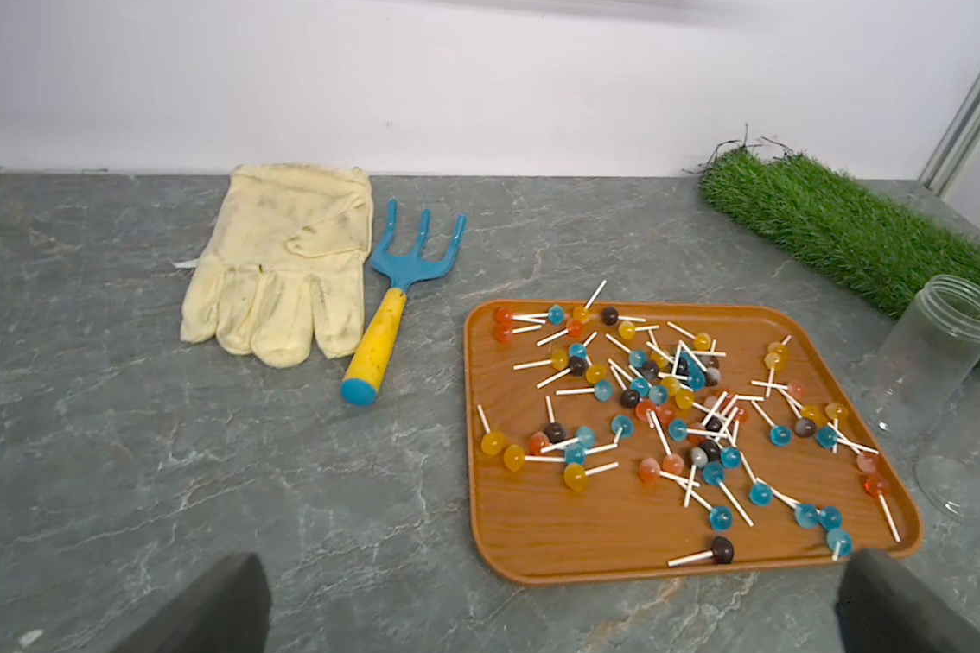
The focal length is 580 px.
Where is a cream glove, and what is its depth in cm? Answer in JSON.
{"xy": [275, 291], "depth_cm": 45.6}
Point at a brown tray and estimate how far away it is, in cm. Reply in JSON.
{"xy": [551, 535], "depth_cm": 35.2}
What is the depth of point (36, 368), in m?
0.389
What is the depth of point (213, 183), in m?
0.575
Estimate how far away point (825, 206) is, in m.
0.644
